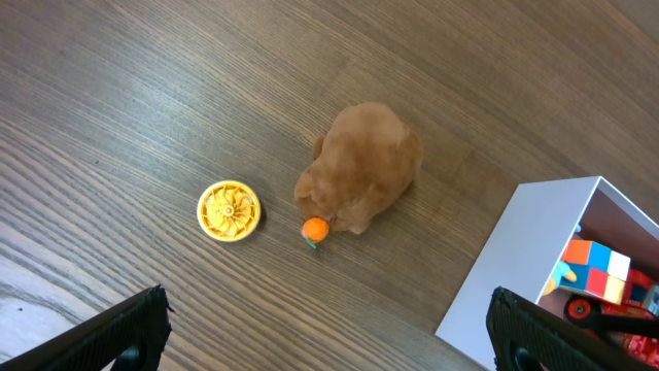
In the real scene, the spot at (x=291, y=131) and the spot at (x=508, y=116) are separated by 24.7 cm, point to point.
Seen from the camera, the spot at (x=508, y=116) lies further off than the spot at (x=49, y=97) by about 10.1 cm.
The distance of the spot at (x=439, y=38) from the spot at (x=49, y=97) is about 37.5 cm.
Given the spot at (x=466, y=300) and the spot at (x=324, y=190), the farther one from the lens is the spot at (x=466, y=300).
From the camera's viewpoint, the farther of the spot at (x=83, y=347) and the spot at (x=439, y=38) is the spot at (x=439, y=38).
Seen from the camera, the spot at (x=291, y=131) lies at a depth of 31.9 cm.
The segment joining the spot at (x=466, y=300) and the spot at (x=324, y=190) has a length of 18.8 cm.
